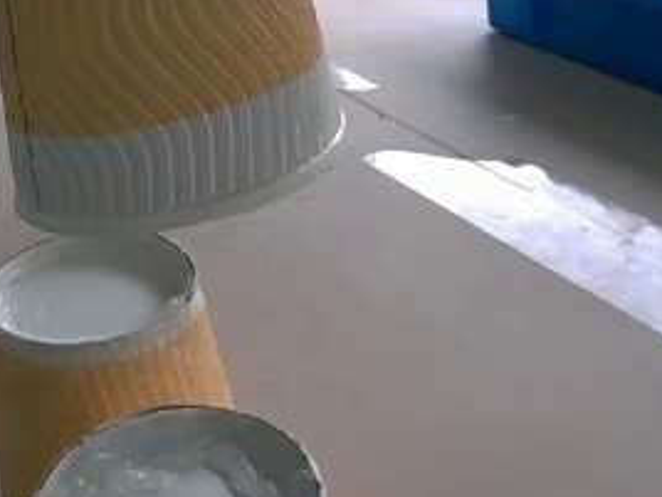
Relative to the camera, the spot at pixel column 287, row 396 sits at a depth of 0.34 meters.
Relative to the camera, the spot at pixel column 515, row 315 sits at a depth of 0.37 meters.
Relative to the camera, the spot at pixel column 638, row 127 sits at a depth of 0.49 meters.
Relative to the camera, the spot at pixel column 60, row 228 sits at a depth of 0.24 meters.
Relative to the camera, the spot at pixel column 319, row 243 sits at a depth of 0.42 meters.
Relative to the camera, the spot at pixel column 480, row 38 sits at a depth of 0.62 meters.
